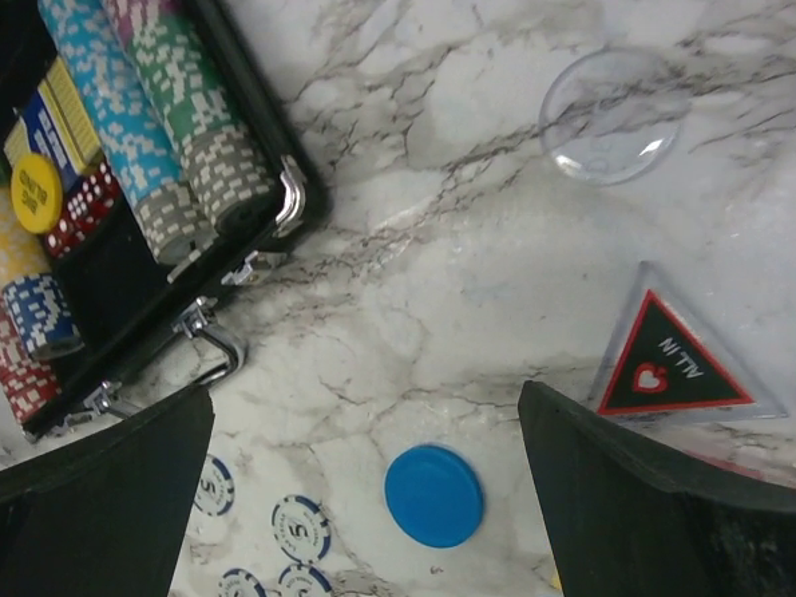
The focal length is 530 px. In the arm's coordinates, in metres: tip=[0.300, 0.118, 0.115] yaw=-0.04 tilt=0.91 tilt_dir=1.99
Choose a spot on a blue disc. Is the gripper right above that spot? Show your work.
Blue disc: at (434, 498)
Going straight down, the gripper lands at: (484, 349)
Offset right in the image ≈ -0.024 m
Offset up in the image ≈ -0.074 m
Image right, in the arm's axes = (cos(yaw), sin(yaw)) = (cos(-0.04), sin(-0.04)) = (0.999, -0.040)
Image up, in the arm's axes = (-sin(yaw), cos(yaw)) = (0.040, 0.999)
Move = offset right × image right + offset up × image up = -0.024 × (0.999, -0.040) + (-0.074) × (0.040, 0.999) = (-0.027, -0.073) m
Target = tip + move = (0.300, 0.118) + (-0.027, -0.073) = (0.273, 0.045) m
Length of the move = √((-0.027)² + (-0.073)²) = 0.078 m
Lined up (within 0.02 m)? 0.078 ≥ 0.02, so no
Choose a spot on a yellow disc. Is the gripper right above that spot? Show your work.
Yellow disc: at (36, 184)
Going straight down, the gripper lands at: (484, 349)
Offset right in the image ≈ -0.282 m
Offset up in the image ≈ 0.096 m
Image right, in the arm's axes = (cos(yaw), sin(yaw)) = (cos(-0.04), sin(-0.04)) = (0.999, -0.040)
Image up, in the arm's axes = (-sin(yaw), cos(yaw)) = (0.040, 0.999)
Move = offset right × image right + offset up × image up = -0.282 × (0.999, -0.040) + 0.096 × (0.040, 0.999) = (-0.278, 0.107) m
Target = tip + move = (0.300, 0.118) + (-0.278, 0.107) = (0.022, 0.225) m
Length of the move = √((-0.278)² + 0.107²) = 0.298 m
Lined up (within 0.02 m)? 0.298 ≥ 0.02, so no
